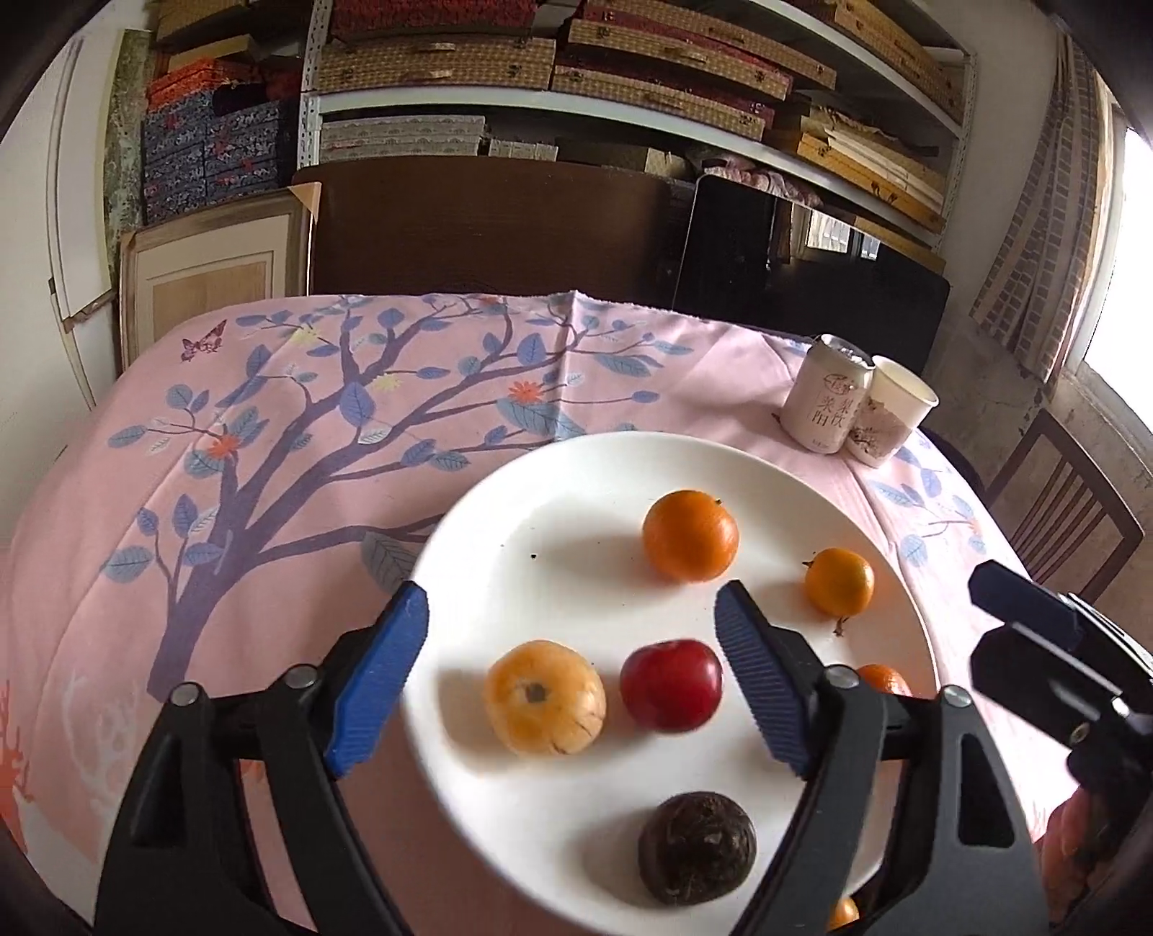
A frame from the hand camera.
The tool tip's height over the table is 0.067 meters.
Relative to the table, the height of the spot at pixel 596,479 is 0.019 meters.
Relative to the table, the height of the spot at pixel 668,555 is 0.029 meters.
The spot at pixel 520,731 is 0.031 meters above the table.
